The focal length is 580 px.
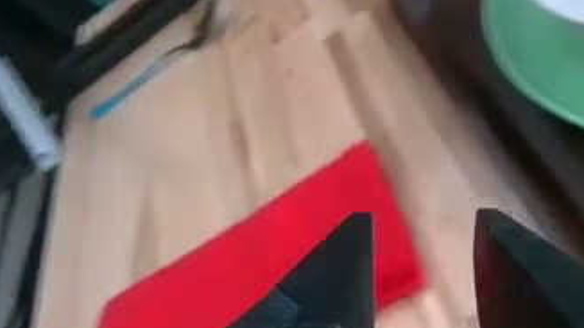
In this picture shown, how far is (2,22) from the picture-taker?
68.9 centimetres

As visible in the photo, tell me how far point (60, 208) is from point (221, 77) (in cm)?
20.3

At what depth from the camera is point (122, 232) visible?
50.4cm

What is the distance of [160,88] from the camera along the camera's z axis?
0.611 meters

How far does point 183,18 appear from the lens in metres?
0.676

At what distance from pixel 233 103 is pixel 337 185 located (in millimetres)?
175

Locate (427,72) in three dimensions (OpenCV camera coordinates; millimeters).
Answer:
(92, -62, 384)

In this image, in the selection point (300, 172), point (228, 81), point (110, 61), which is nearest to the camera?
point (300, 172)

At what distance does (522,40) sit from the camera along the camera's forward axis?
0.308 m

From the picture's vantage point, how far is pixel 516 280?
75 millimetres

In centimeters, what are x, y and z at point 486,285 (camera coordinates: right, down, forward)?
(3.1, 1.9, 9.0)

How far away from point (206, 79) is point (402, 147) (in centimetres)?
26.3

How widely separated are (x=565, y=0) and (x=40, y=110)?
0.625 m

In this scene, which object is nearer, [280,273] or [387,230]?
[387,230]

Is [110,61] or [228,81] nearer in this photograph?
[228,81]

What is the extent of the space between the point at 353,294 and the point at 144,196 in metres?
0.461

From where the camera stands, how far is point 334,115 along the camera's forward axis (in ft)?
1.377

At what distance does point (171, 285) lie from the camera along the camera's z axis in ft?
1.364

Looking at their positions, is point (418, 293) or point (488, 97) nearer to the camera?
point (418, 293)

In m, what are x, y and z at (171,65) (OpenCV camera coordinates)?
(-0.126, -0.105, 0.630)

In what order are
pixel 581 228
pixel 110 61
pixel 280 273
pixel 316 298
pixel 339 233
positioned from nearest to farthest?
pixel 316 298 < pixel 339 233 < pixel 581 228 < pixel 280 273 < pixel 110 61

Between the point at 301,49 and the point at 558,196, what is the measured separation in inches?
10.93

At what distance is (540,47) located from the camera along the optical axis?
30.3 centimetres
